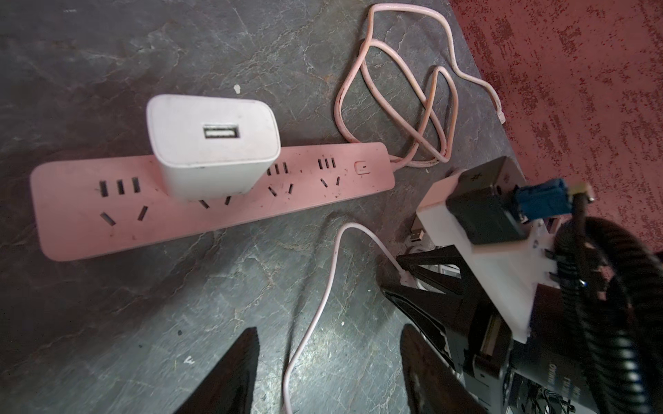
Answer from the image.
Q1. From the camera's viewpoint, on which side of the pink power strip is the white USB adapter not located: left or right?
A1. left

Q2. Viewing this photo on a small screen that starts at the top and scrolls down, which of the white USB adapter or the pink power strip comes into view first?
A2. the white USB adapter

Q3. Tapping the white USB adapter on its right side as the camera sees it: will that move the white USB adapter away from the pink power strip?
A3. no

